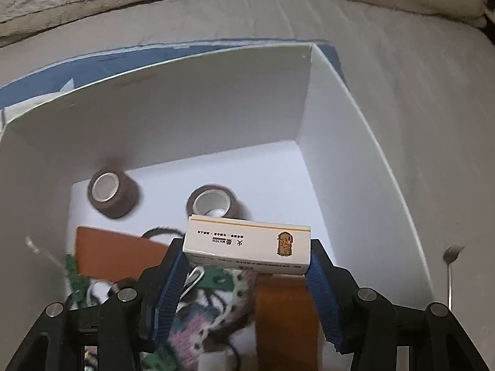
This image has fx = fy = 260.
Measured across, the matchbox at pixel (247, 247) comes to 2 cm.
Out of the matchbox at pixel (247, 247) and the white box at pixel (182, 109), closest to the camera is the matchbox.
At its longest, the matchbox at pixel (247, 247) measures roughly 5 cm.
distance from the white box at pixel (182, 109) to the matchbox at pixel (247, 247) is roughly 13 cm
